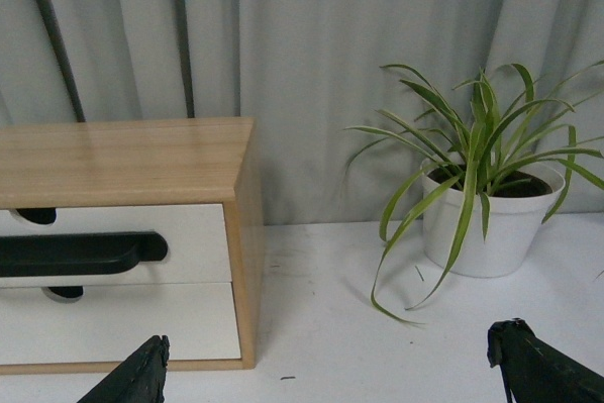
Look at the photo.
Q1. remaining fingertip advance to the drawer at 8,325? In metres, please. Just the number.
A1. 0.23

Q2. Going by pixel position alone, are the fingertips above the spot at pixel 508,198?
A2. no

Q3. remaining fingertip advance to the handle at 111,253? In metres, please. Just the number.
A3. 0.21

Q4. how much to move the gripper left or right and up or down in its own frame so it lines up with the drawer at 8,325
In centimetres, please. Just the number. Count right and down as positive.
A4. (-29, 20)

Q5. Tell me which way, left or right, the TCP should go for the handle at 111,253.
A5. left

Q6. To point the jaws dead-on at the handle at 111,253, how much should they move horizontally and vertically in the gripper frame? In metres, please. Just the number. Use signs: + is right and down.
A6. (-0.15, 0.10)

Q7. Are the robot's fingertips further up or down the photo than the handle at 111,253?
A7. down

